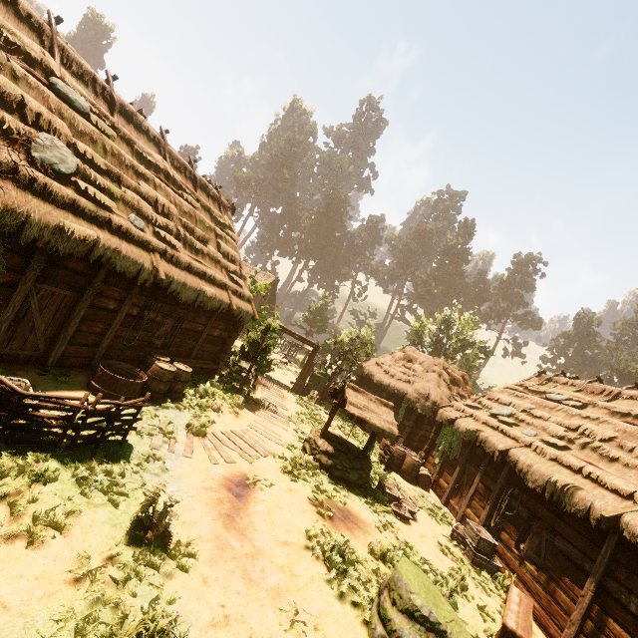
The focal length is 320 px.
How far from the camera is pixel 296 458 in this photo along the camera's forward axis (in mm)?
10344

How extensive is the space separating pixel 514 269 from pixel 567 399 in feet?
175

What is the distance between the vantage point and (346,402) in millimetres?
10859

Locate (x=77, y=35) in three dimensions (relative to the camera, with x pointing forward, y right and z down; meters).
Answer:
(71.06, -53.85, -63.18)

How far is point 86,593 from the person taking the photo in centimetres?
377

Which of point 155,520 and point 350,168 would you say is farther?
point 350,168

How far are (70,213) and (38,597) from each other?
7023 mm

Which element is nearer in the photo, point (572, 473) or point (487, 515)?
point (572, 473)

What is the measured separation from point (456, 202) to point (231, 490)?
81.6 meters

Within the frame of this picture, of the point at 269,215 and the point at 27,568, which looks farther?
the point at 269,215

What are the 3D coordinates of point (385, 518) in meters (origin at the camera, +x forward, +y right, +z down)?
(9.73, 2.02, 6.09)

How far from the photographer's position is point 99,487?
5.42 m

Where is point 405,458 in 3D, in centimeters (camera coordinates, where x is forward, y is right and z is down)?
(1516, 410, 661)

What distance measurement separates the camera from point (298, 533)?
677 centimetres

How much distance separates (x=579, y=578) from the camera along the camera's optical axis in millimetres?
7859

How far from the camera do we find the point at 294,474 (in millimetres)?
9141

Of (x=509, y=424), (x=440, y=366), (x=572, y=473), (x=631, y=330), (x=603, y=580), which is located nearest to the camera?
(x=603, y=580)

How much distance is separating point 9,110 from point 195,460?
857 cm

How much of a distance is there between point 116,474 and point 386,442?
12.6 metres

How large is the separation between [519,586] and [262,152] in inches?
3373

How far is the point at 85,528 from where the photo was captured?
4.47m

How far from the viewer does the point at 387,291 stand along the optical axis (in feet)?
223

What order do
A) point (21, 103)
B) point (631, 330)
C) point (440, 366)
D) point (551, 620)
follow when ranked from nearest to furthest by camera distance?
point (21, 103) → point (551, 620) → point (440, 366) → point (631, 330)
